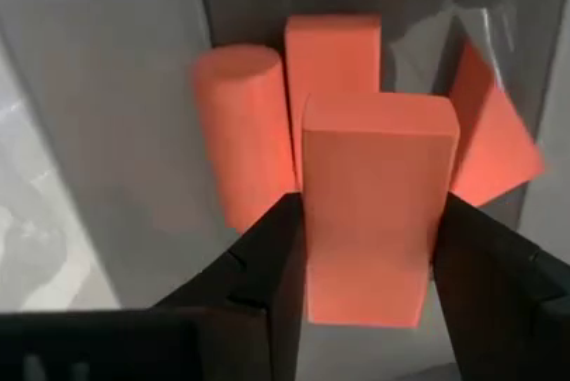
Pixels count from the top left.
Prompt: gripper aperture needed for the red block seen at (379, 135) in cm? Number only.
Response: 2.8

Prompt: which of the red block seen at (379, 135) and the red-orange block seen at (239, 70) does the camera see from farther away
Response: red-orange block

